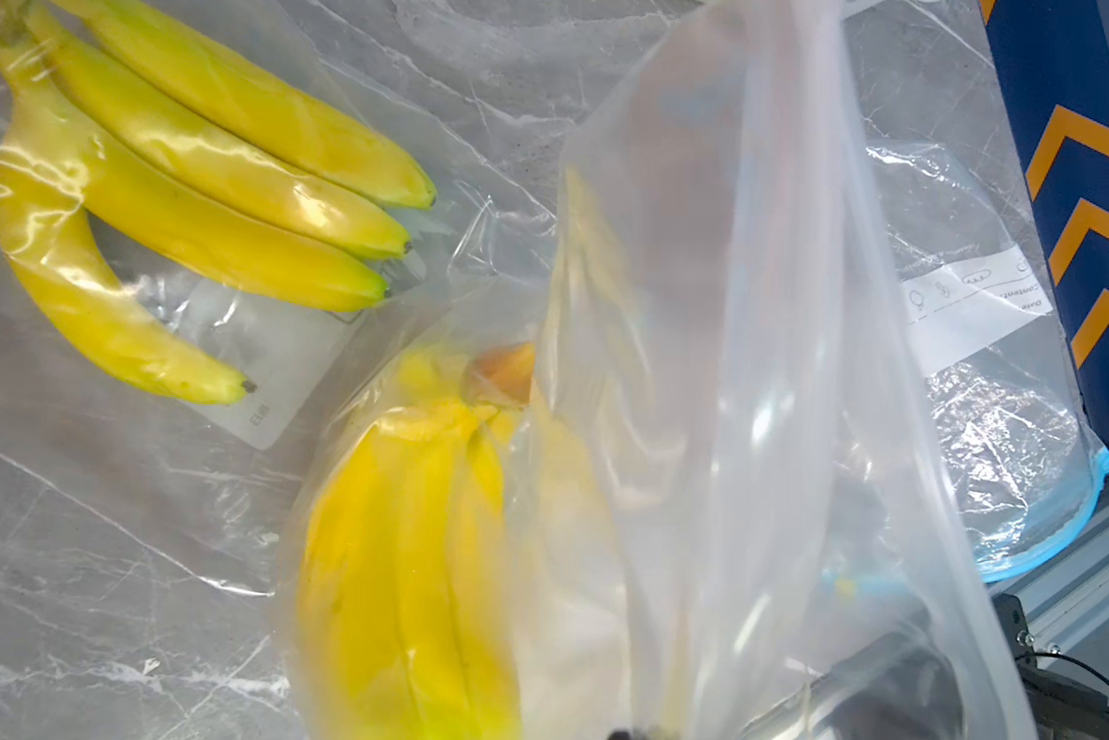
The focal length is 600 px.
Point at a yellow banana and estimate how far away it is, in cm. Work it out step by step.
Position in the image: (174, 136)
Endpoints: (182, 181), (216, 126)
Span in the image = √((216 − 182)² + (181 − 126)²) = 65 px
Physical span ≈ 3.1 cm
Depth = focal length × physical span / span in the image = 600 × 3.1 / 65 = 28.6 cm
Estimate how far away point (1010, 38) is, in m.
0.565
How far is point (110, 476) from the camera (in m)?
0.296
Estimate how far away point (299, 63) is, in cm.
33.2
